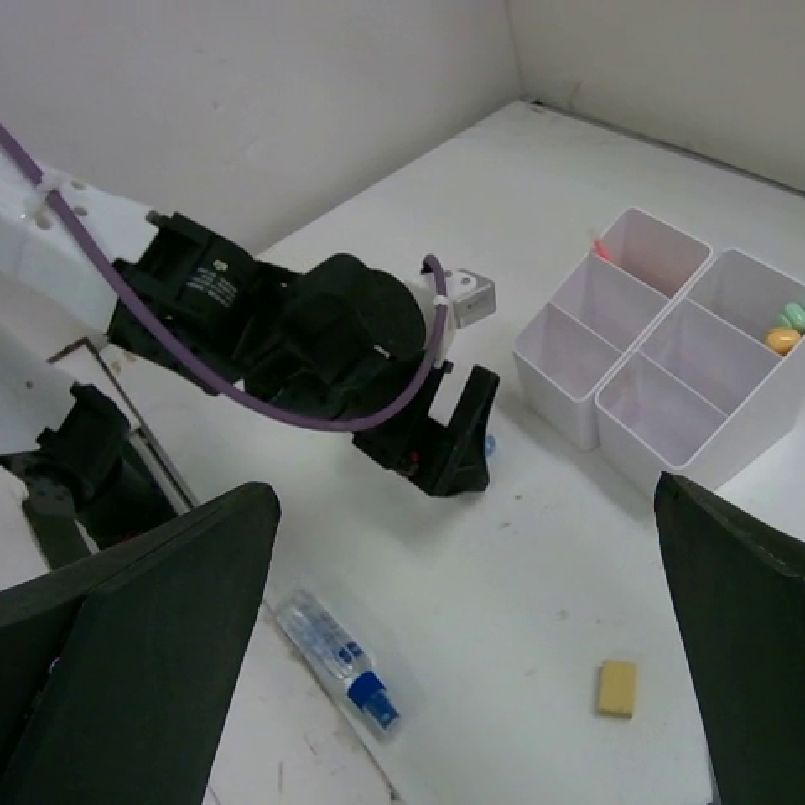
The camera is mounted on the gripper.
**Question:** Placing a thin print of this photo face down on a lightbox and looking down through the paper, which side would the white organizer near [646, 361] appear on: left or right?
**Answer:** Left.

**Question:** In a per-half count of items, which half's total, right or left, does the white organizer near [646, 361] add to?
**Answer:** Right.

